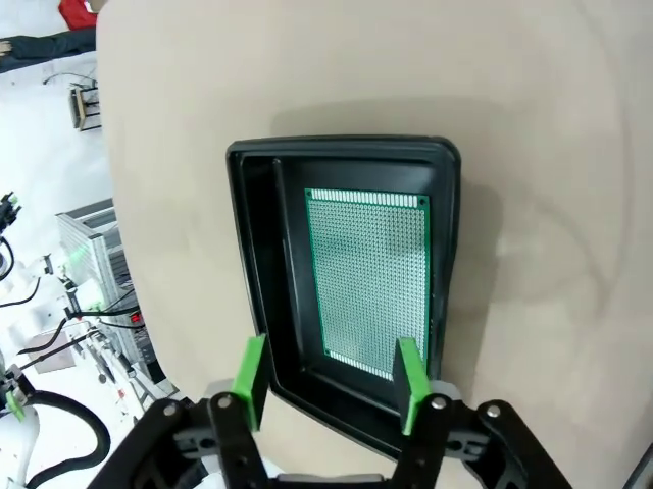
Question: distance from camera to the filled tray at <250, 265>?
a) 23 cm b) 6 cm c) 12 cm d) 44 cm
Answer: a) 23 cm

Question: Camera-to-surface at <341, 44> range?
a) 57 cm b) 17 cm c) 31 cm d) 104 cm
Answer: b) 17 cm

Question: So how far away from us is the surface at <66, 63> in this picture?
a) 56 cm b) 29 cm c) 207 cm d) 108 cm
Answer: c) 207 cm

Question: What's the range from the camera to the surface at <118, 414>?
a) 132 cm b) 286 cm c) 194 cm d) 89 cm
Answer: b) 286 cm

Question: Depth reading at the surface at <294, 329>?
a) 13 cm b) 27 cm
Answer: b) 27 cm

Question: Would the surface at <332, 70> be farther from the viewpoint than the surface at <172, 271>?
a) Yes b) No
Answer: b) No

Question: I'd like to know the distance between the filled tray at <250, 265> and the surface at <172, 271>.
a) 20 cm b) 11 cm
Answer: a) 20 cm

